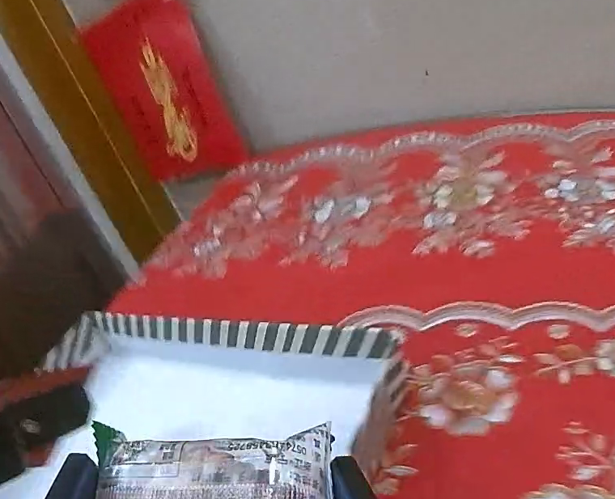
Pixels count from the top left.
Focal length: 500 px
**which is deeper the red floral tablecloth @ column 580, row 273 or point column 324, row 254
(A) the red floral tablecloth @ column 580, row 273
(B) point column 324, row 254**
B

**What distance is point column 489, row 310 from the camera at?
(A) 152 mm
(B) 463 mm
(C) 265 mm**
C

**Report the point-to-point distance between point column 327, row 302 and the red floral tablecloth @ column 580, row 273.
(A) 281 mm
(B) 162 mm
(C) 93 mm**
B

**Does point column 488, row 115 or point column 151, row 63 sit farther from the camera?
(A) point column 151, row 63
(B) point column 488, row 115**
A

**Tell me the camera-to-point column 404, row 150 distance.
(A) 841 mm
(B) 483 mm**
B

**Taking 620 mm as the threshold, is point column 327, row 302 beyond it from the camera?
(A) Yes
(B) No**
B

